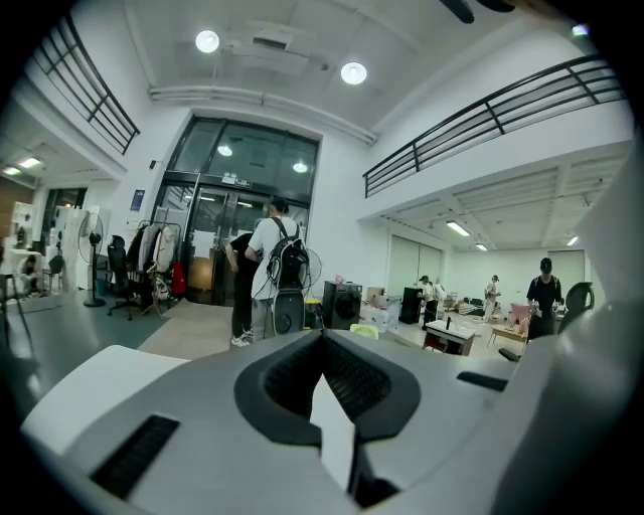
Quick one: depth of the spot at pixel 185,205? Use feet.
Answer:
Around 9.1 ft.
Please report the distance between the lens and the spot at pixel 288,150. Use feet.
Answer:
Around 12.3 ft.
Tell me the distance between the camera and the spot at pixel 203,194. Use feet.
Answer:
9.6 ft or so.
